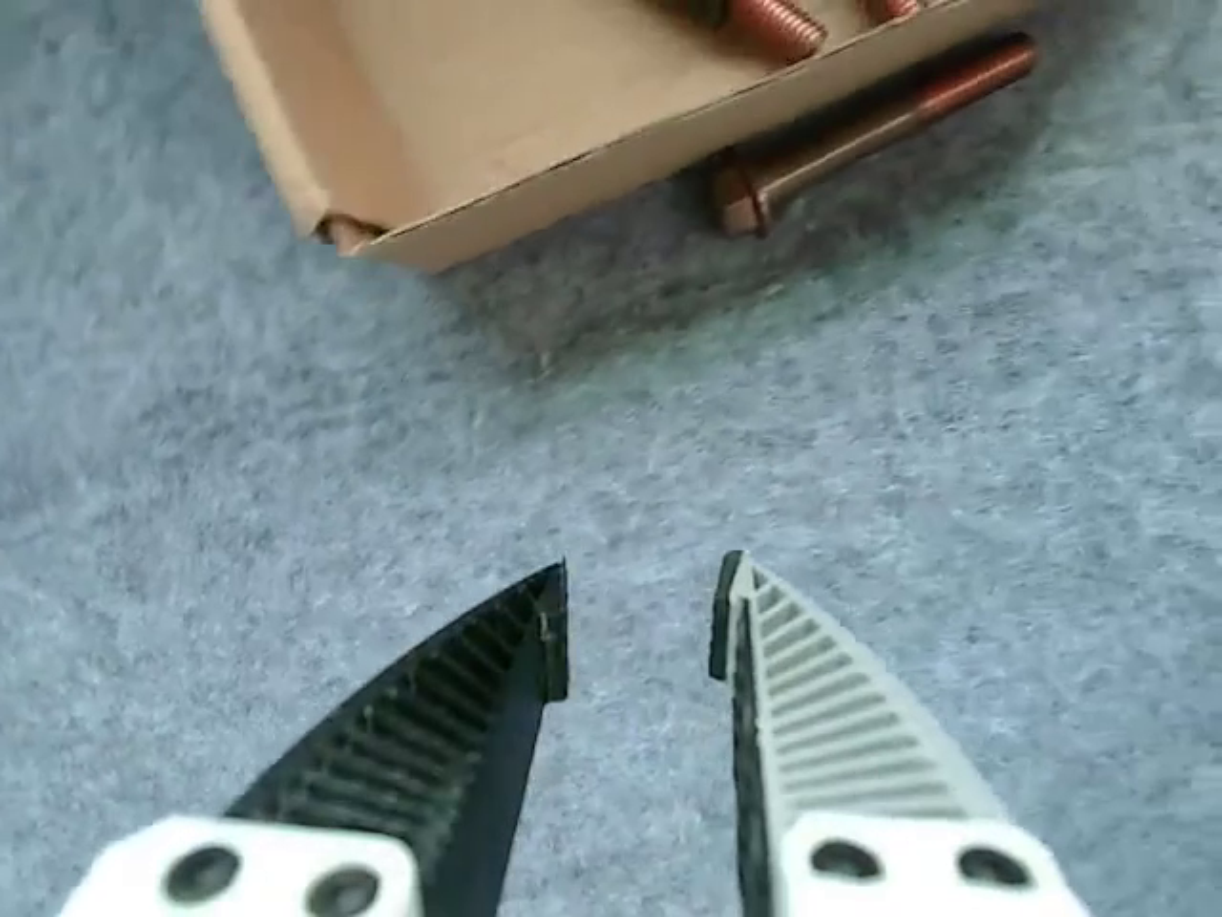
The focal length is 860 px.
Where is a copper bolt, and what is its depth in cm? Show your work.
Pixel: (749, 190)
Opposite edges: (721, 215), (1014, 36)
Size in pixels = √((1014 - 721)² + (215 - 36)²) = 343 px
True size ≈ 6.7 cm
Depth = focal length × true size / size in pixels = 860 × 6.7 / 343 = 16.8 cm
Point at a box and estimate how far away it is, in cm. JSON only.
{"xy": [430, 132], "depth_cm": 18.3}
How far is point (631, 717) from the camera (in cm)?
20.4
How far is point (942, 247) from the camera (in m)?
0.181
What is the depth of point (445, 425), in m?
0.197
